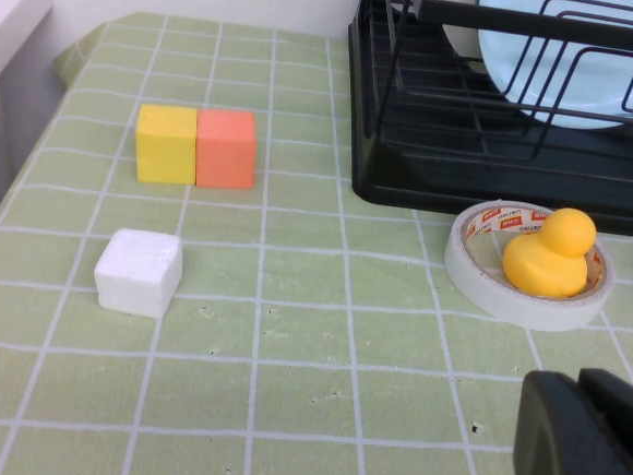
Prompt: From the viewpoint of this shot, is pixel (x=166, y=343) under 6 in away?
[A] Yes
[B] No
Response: [B] No

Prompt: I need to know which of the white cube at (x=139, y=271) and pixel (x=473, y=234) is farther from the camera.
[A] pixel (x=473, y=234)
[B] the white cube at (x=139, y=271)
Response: [A] pixel (x=473, y=234)

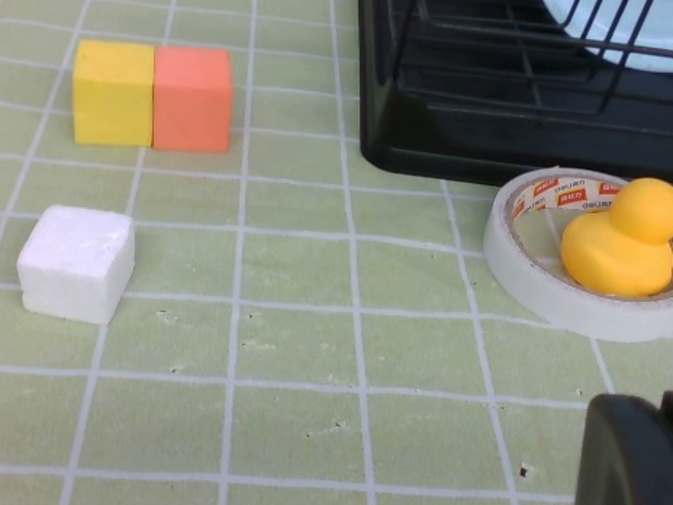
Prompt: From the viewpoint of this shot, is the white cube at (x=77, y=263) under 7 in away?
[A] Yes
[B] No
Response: [B] No

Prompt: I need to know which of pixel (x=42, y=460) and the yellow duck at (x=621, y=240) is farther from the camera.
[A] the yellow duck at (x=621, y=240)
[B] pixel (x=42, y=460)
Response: [A] the yellow duck at (x=621, y=240)

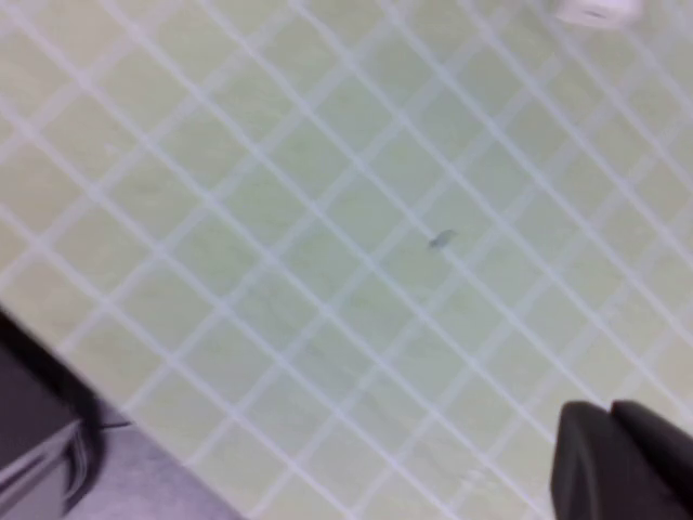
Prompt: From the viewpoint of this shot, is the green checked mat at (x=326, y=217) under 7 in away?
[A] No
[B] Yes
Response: [A] No

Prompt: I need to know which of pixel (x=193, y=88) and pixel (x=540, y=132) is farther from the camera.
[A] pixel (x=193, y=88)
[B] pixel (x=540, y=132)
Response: [B] pixel (x=540, y=132)

